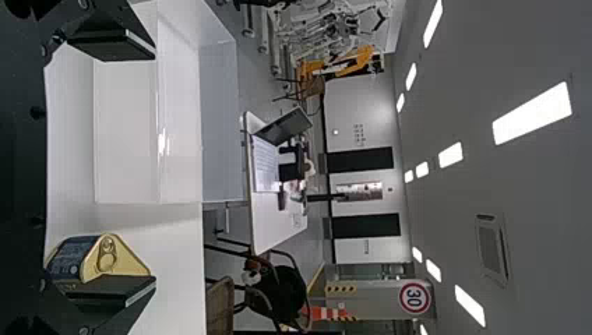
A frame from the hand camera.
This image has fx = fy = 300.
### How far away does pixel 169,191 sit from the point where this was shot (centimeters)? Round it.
51 cm

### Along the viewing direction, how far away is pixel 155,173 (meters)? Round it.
0.34 m

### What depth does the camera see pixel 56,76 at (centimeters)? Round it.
32 cm

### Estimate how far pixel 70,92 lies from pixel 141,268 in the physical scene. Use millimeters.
217 mm

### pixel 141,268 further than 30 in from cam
no

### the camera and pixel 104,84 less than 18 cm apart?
no

